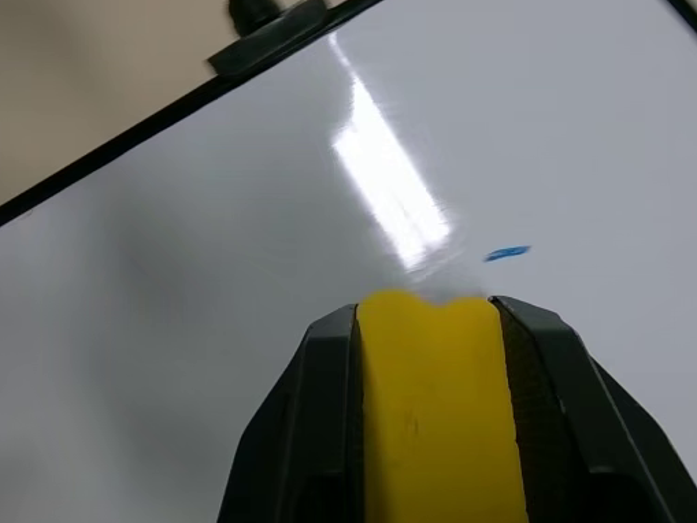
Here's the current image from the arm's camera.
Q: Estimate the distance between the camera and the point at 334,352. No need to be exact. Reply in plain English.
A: Looks like 8 cm.
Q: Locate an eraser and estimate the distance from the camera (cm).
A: 430,440, 8 cm
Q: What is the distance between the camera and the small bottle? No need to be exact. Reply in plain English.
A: This photo doesn't show any small bottle.
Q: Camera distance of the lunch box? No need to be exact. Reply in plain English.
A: I can't tell, because I don't see any lunch box.
